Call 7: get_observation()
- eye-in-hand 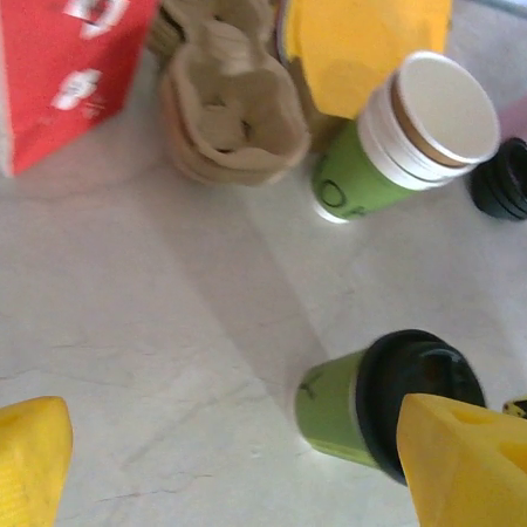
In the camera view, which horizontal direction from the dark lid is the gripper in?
left

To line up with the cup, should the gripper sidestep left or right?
right

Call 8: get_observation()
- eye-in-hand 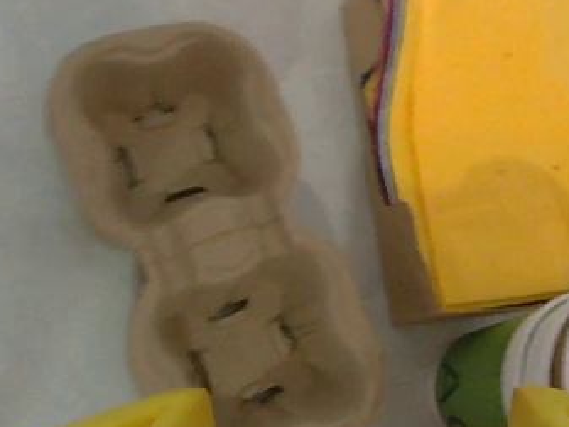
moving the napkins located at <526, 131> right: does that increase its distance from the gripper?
yes

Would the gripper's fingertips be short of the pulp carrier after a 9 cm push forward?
yes

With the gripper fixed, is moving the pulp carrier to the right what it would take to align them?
yes

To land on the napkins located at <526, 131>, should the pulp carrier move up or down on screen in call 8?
up

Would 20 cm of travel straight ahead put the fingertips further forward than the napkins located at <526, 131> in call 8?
no

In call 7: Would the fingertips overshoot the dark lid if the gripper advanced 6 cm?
no

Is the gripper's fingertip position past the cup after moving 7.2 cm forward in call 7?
no

